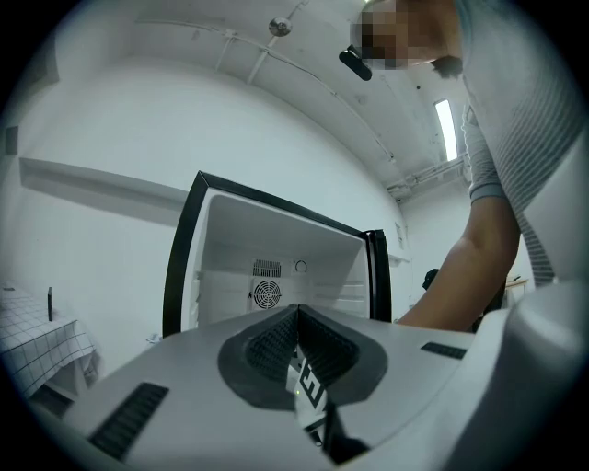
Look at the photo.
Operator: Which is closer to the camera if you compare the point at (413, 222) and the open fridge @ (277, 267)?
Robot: open fridge @ (277, 267)
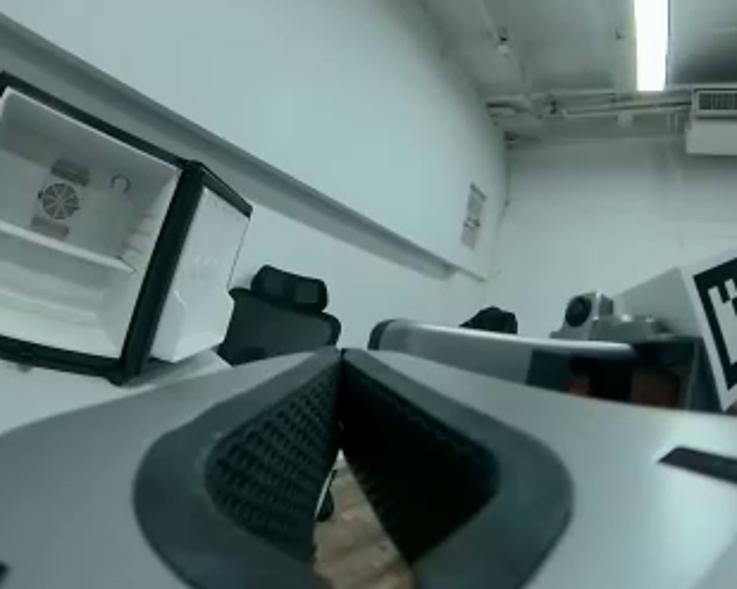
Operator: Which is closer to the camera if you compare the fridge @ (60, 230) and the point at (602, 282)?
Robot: fridge @ (60, 230)
